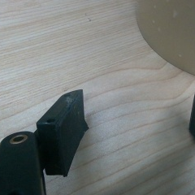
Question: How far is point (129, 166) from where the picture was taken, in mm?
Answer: ~93mm

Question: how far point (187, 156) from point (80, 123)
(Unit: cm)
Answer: ~6.1cm

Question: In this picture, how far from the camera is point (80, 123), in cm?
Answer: ~9.0cm

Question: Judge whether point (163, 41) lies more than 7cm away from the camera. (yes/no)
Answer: yes

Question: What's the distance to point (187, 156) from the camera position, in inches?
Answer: ~3.6in

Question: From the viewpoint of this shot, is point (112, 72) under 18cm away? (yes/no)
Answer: yes

